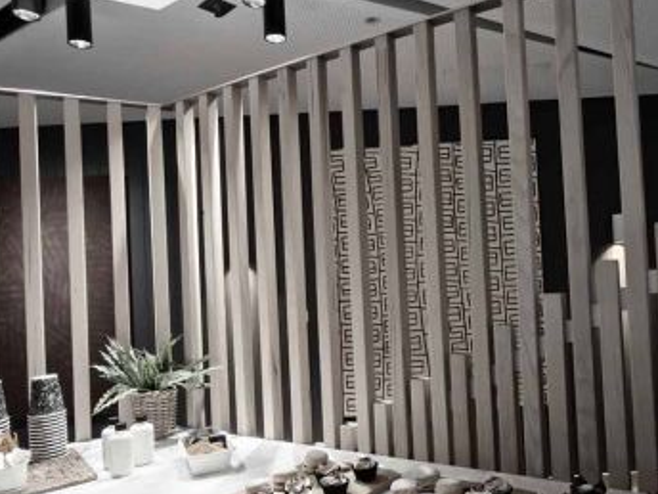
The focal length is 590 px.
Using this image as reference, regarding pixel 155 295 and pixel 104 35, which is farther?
pixel 104 35

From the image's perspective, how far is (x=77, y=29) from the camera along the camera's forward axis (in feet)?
6.40

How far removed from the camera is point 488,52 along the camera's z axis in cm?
291

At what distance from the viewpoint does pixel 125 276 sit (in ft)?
7.49

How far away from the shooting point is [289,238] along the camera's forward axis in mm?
2017

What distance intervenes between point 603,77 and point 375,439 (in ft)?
8.81

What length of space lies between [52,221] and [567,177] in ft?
11.6

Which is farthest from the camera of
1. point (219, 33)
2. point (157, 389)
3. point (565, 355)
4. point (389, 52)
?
point (219, 33)

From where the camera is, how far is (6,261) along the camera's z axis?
4.06m

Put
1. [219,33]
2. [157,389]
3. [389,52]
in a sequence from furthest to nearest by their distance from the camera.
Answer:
[219,33] → [157,389] → [389,52]

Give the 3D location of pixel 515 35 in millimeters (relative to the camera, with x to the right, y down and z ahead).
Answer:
(488, -545, 1475)

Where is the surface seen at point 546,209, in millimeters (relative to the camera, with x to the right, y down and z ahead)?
(1575, -267, 4044)

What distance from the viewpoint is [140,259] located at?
421cm

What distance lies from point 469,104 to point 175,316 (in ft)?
12.2

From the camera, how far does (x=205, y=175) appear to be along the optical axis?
7.42ft

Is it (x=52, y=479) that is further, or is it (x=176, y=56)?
(x=176, y=56)

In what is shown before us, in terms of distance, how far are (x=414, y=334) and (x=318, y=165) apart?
7.18 ft

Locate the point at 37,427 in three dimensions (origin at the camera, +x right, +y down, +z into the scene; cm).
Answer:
(-89, 58, 204)

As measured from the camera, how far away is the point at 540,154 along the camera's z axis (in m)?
4.06

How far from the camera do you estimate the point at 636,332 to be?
1.26 metres

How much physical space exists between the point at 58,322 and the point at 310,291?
1.56 metres

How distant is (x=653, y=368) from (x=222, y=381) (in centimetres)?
149
